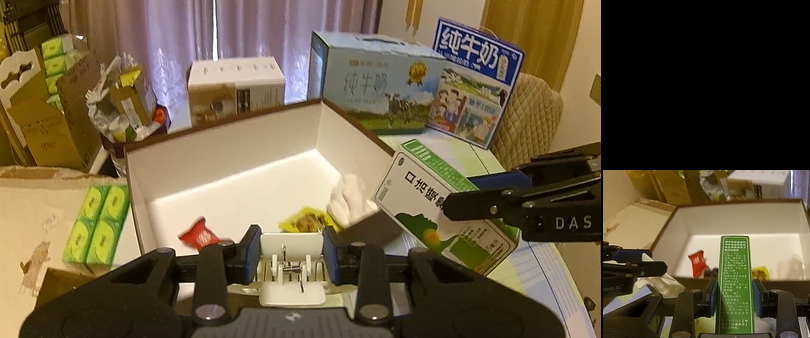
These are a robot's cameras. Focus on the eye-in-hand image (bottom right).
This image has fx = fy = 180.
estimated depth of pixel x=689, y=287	330 mm.
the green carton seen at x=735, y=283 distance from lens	141 mm.
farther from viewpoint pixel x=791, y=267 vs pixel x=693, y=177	Pixel x=693, y=177.
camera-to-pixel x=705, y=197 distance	1339 mm.
